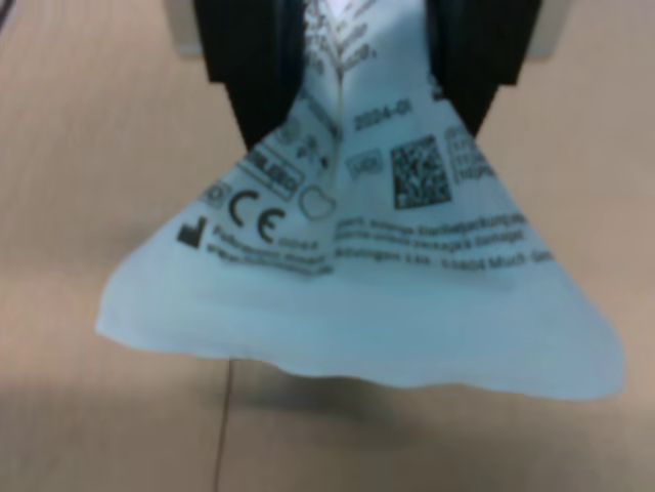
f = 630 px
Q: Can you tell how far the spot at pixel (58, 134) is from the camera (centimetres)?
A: 15.8
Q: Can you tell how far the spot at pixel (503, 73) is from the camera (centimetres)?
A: 9.6
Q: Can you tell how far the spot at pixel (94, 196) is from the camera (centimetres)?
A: 14.7
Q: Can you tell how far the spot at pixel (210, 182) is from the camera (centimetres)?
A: 15.1
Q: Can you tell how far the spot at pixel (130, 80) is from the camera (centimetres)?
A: 17.0
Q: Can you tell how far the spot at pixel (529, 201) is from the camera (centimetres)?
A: 15.1
